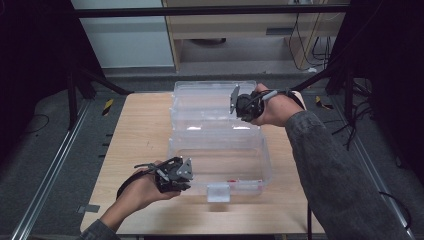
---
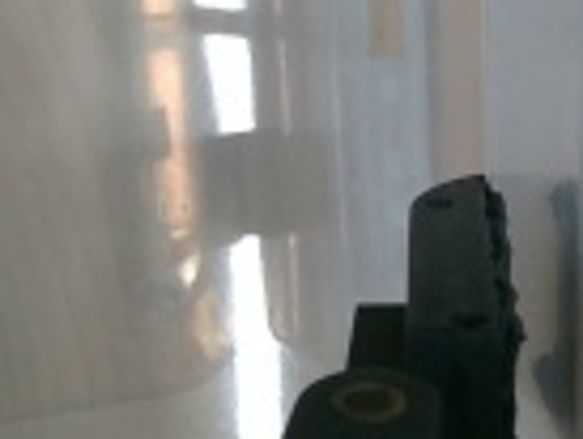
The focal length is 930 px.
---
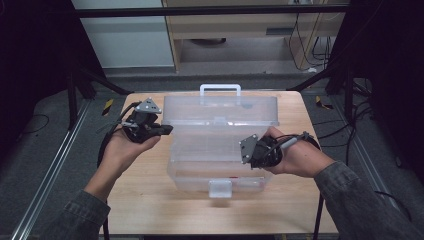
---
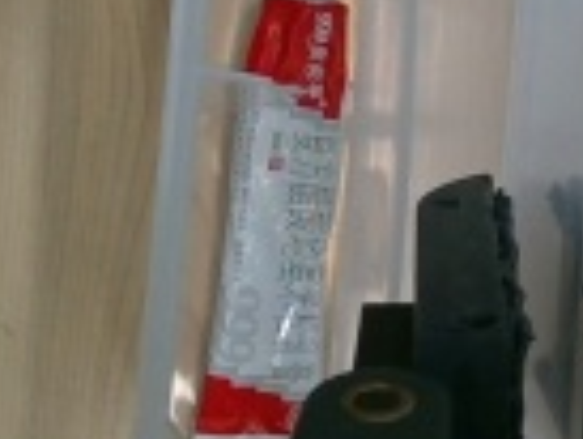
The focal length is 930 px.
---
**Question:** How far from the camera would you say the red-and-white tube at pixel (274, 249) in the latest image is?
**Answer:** approximately 8.7 inches

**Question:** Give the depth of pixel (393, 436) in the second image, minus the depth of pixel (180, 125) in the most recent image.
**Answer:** -6.6 inches

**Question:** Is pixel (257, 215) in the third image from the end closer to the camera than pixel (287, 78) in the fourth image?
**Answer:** nope

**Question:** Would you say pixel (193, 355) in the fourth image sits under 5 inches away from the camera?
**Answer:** nope

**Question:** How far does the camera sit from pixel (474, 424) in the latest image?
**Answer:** approximately 3.1 inches

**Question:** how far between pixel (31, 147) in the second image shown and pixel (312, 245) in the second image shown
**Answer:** approximately 3.0 inches

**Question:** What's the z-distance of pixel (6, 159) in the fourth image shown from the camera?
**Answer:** approximately 9.5 inches

